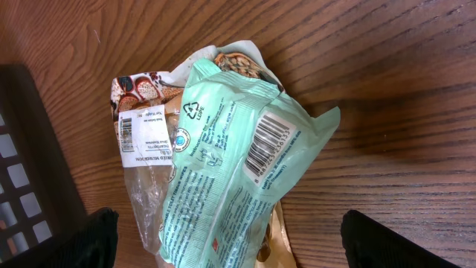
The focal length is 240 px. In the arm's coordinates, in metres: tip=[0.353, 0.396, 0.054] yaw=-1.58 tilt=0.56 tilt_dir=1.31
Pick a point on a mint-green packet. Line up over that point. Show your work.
Mint-green packet: at (238, 164)
Going straight down, the gripper lands at: (248, 207)
Gap right in the image ≈ -0.013 m
Gap up in the image ≈ 0.013 m
Image right, in the arm's axes = (cos(yaw), sin(yaw)) = (cos(-1.58), sin(-1.58)) = (-0.009, -1.000)
Image up, in the arm's axes = (-sin(yaw), cos(yaw)) = (1.000, -0.009)
Move = gap right × image right + gap up × image up = -0.013 × (-0.009, -1.000) + 0.013 × (1.000, -0.009) = (0.013, 0.013) m
Goal = tip + move = (0.353, 0.396) + (0.013, 0.013) = (0.366, 0.409) m
Length of the move = √(0.013² + 0.013²) = 0.018 m
Lined up already (within 0.02 m)? 0.018 < 0.02, so yes
